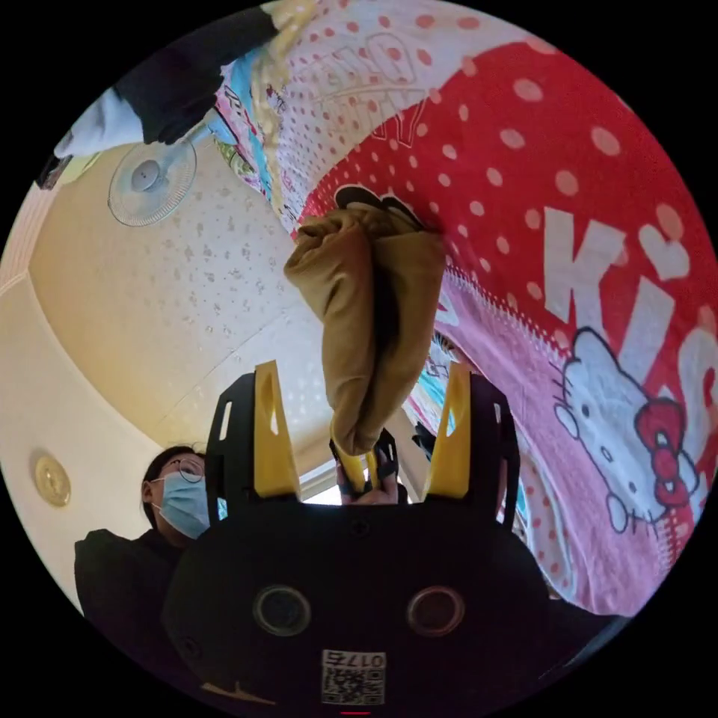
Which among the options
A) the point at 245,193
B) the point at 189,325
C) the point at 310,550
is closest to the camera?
the point at 310,550

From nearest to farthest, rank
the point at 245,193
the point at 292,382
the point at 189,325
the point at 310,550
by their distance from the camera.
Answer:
the point at 310,550 → the point at 245,193 → the point at 189,325 → the point at 292,382

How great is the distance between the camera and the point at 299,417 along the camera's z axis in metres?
2.16

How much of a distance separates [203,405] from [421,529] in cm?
222.6

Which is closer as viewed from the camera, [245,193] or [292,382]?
[245,193]

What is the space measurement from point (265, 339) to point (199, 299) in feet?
1.96

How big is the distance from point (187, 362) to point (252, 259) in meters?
0.99

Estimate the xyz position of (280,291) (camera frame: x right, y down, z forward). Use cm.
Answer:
(-57.3, -54.3, 137.4)

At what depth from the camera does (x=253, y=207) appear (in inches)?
38.61

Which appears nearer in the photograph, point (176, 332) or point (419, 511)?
point (419, 511)

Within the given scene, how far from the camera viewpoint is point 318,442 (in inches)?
89.02

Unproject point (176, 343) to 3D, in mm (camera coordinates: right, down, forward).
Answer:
(-1444, -187, 1261)

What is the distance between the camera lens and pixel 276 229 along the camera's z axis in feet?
3.67

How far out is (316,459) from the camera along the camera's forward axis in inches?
86.52

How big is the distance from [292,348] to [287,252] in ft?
2.50

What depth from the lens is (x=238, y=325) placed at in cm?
140.0

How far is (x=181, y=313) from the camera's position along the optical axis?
1.17 m

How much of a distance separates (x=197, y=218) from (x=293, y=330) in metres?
1.08

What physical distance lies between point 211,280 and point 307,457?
1.98 meters

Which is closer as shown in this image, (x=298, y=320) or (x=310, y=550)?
(x=310, y=550)

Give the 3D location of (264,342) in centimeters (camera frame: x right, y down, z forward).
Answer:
(-76.0, -20.1, 155.0)

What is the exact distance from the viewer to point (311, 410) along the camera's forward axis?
2159 millimetres

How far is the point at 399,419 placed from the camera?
203.9 centimetres
